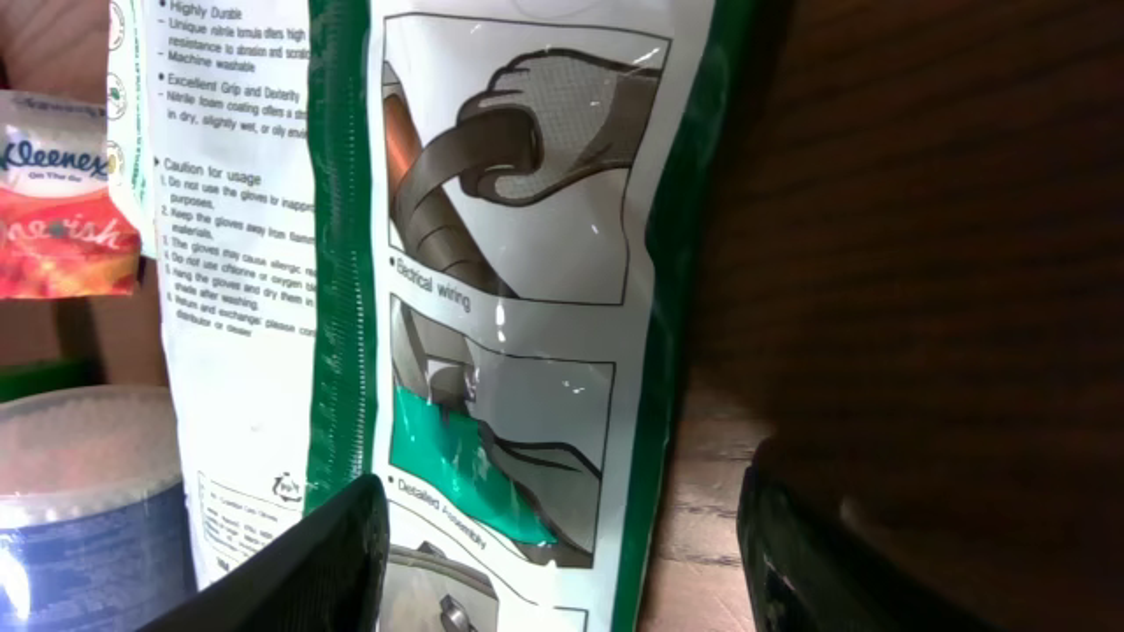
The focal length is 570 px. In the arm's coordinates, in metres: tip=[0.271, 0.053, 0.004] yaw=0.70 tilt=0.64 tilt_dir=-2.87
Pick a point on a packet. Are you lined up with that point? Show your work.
Packet: at (67, 237)
Spot straight below the gripper: (555, 522)
Gap right in the image ≈ -0.209 m
Gap up in the image ≈ 0.042 m
Image right, in the arm's axes = (cos(yaw), sin(yaw)) = (cos(0.70), sin(0.70)) = (0.765, 0.644)
Image up, in the arm's axes = (-sin(yaw), cos(yaw)) = (-0.644, 0.765)
Move = gap right × image right + gap up × image up = -0.209 × (0.765, 0.644) + 0.042 × (-0.644, 0.765) = (-0.187, -0.102) m
Target = tip + move = (0.271, 0.053) + (-0.187, -0.102) = (0.084, -0.049) m
Distance to move = √((-0.187)² + (-0.102)²) = 0.213 m
Lined up (within 0.02 m)? 0.213 ≥ 0.02, so no
